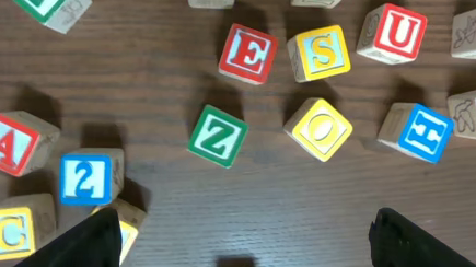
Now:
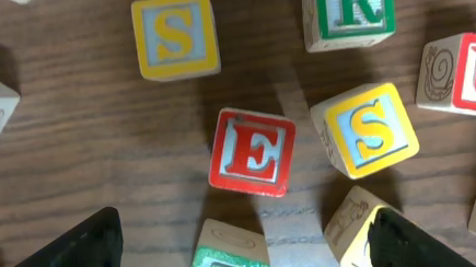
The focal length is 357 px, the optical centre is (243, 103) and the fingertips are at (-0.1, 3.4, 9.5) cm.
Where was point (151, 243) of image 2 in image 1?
[167, 116]
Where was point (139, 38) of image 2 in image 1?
out of view
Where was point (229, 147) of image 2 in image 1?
[235, 47]
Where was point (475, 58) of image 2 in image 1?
[391, 19]
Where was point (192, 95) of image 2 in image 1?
[210, 20]
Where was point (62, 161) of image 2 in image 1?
[114, 50]
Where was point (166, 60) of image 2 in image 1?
out of view
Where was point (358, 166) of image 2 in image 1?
[312, 73]
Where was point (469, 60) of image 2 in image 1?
[387, 20]
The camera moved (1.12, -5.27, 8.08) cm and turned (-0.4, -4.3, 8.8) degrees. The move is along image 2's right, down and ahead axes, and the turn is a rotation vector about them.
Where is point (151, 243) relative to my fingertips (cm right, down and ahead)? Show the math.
Same point in image 1: (167, 116)
Lens distortion: small
Corrected for the turn = (167, 116) rotated by (0.4, 4.3, -8.8) degrees = (197, 123)
Parallax in y = 123 − 243 = -120 px
Pixels from centre = 123 − 103 = 20 px
Depth = (focal length × move down − pixels from centre × move ahead) ÷ parallax = (357 × (-5.27) − 20 × 8.08) ÷ (-120) = (-1881.39 − 161.6) ÷ (-120) = -2042.99 ÷ (-120) = 17.0 cm
Right of the camera = (x − centre x) × depth ÷ focal length = (151 − 243) × 17.0 ÷ 357 = -4.4 cm
Down from the camera = (y − centre y) × depth ÷ focal length = (243 − 103) × 17.0 ÷ 357 = 6.7 cm
Offset = (right, down, depth) − fingertips = (-4.4, 6.7, 17.0) − (-0.1, 3.4, 9.5) = (-4.3, 3.3, 7.5) cm
If I closed now, would that point be between the fingertips? no
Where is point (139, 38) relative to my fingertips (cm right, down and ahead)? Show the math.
Same point in image 1: out of view, so can't triangulate
Estimated depth ≈ 13.6 cm
Right of the camera = (x − centre x) × depth ÷ focal length = (139 − 243) × 13.6 ÷ 357 = -4.0 cm
Down from the camera = (y − centre y) × depth ÷ focal length = (38 − 103) × 13.6 ÷ 357 = -2.5 cm
Offset = (right, down, depth) − fingertips = (-4.0, -2.5, 13.6) − (-0.1, 3.4, 9.5) = (-3.9, -5.9, 4.1) cm
If I closed now, would that point be between the fingertips? no
